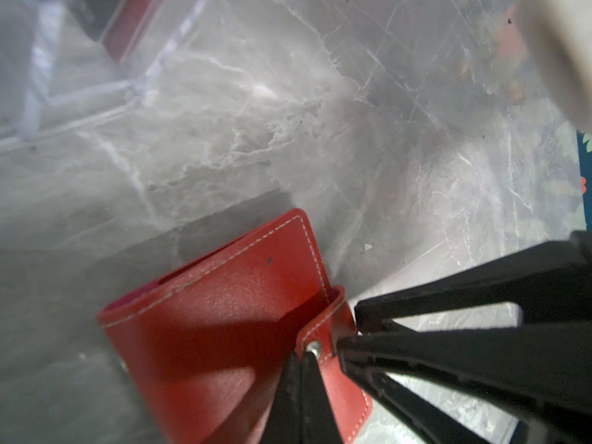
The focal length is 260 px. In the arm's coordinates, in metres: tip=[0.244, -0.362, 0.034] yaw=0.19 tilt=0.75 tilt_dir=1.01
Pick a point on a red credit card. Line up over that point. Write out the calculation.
Red credit card: at (128, 29)
Going straight down, the gripper lands at: (271, 342)
Error right in the image: about -0.057 m
Error up in the image: about 0.113 m
Image right, in the arm's axes = (cos(yaw), sin(yaw)) = (cos(0.19), sin(0.19)) = (0.982, 0.189)
Image up, in the arm's axes = (-sin(yaw), cos(yaw)) = (-0.189, 0.982)
Move = error right * image right + error up * image up = -0.057 * (0.982, 0.189) + 0.113 * (-0.189, 0.982) = (-0.077, 0.100) m
Goal = tip + move = (0.244, -0.362) + (-0.077, 0.100) = (0.167, -0.262) m
Length of the move = sqrt((-0.077)^2 + 0.100^2) = 0.126 m
Lined up already (within 0.02 m)? 0.126 >= 0.02, so no
